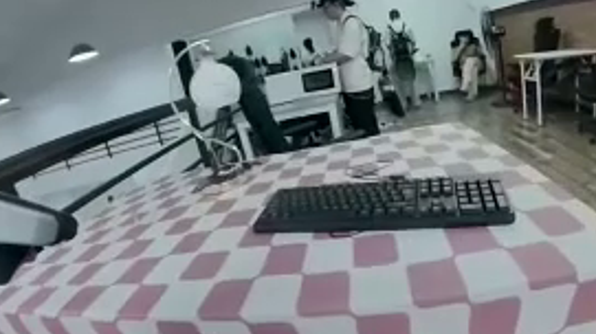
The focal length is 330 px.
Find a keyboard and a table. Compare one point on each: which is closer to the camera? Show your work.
Keyboard: pixel (383, 207), depth ~ 55.3 cm
Table: pixel (322, 286), depth ~ 43.7 cm
Comparison: 43.7 < 55.3
Answer: table
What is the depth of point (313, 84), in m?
2.801
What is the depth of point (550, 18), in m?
3.289
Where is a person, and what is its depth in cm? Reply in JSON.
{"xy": [350, 58], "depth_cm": 275.8}
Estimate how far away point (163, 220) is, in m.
0.810
